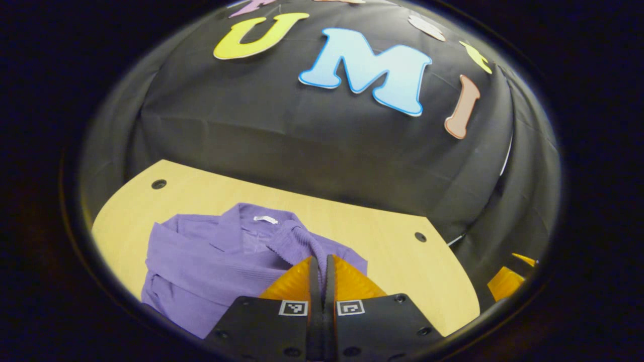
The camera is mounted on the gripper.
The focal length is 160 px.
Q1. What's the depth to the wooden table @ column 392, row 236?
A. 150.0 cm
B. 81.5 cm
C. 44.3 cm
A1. C

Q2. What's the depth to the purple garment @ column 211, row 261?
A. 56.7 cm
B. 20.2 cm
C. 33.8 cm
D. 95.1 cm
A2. B

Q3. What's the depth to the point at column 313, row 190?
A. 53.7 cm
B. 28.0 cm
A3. A

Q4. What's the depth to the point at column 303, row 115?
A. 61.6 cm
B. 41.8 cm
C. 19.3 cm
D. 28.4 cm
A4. B

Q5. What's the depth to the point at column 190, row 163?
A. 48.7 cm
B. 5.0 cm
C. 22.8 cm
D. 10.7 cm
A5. A

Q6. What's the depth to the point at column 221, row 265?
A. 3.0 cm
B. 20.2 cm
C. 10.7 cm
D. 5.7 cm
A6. B

